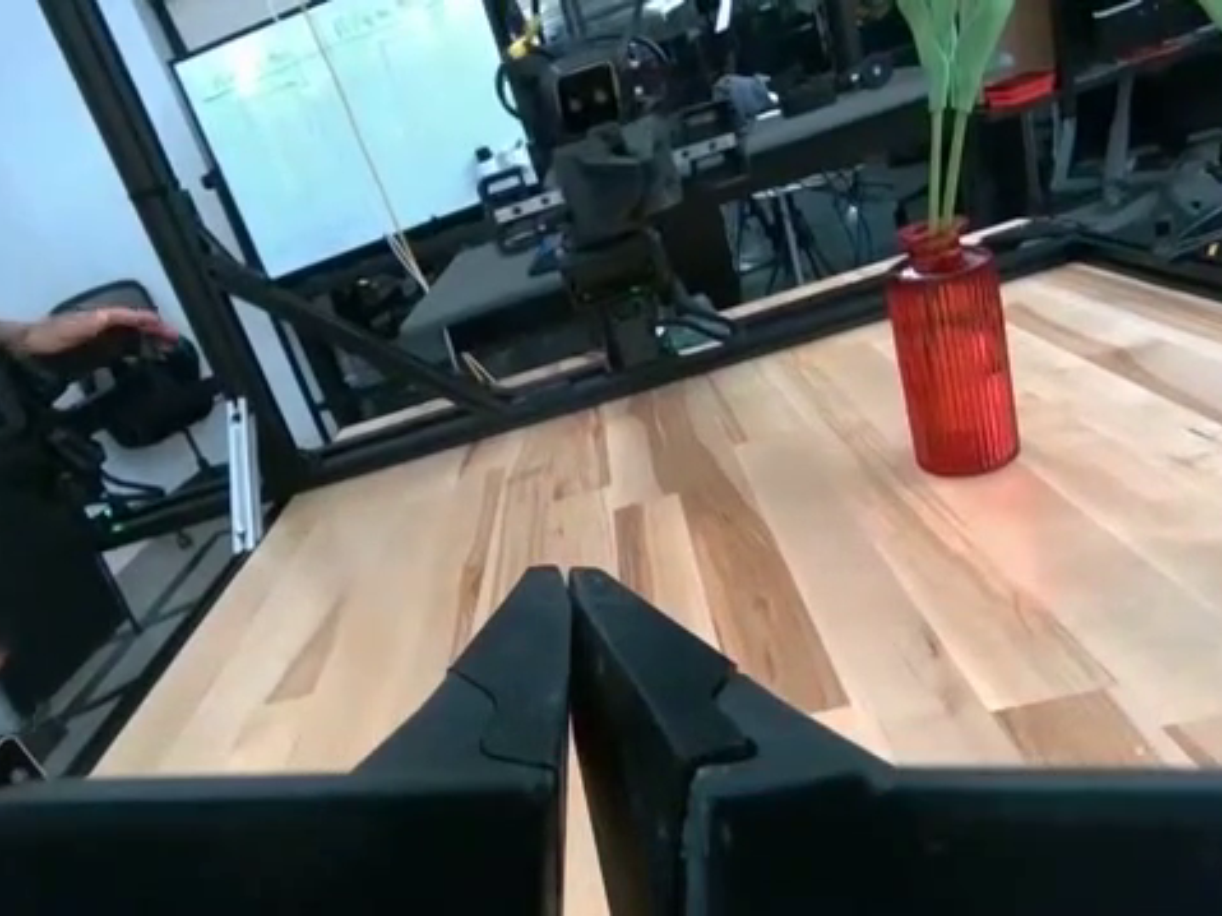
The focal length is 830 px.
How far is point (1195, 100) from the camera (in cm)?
264.6
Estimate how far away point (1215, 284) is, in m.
0.540
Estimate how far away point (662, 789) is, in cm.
6.6
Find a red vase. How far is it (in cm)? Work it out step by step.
Position in the image: (947, 317)
Edges: (934, 231), (966, 472)
Size in pixels = sqrt((966 - 934)^2 + (472 - 231)^2) = 243 px
Real size: about 13.0 cm
Depth = focal length * real size / size in pixels = 830 * 13.0 / 243 = 44.4 cm
